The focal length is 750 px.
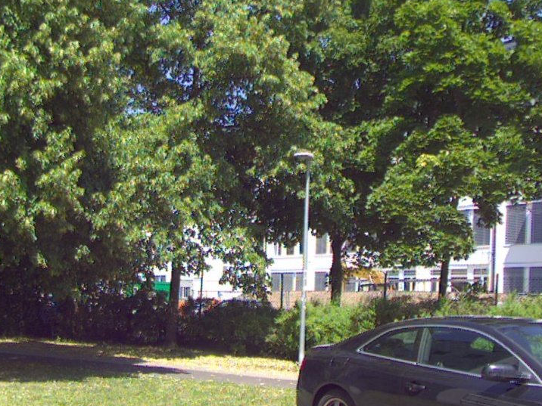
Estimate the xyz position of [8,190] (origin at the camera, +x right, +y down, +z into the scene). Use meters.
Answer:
(-3.94, -0.22, 10.88)

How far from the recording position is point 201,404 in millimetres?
9042

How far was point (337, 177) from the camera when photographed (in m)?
18.6

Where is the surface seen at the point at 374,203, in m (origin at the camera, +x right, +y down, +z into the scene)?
(2.17, 0.04, 16.78)

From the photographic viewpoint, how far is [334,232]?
2244cm

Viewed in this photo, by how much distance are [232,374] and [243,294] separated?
7441mm

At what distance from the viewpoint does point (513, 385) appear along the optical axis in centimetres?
573

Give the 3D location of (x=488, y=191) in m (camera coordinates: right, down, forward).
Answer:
(4.33, -0.17, 16.17)

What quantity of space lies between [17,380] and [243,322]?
28.7 feet

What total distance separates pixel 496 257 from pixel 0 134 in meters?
49.5

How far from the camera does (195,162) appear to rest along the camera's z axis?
1703cm

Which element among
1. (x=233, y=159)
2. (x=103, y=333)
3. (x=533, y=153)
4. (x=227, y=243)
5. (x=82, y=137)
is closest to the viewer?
(x=82, y=137)

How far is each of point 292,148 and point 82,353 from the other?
257 inches

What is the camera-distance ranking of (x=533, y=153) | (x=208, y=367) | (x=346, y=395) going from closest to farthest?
(x=346, y=395)
(x=208, y=367)
(x=533, y=153)

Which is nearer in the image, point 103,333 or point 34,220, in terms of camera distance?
point 34,220

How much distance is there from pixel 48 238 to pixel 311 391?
6.32m

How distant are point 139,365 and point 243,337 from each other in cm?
591

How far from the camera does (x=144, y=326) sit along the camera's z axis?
71.0 ft

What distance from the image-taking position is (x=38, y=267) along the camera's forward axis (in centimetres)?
1260

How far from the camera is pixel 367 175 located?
65.1 feet

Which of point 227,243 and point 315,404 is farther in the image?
point 227,243

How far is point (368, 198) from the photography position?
17270mm

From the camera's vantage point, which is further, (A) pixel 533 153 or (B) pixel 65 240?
(A) pixel 533 153
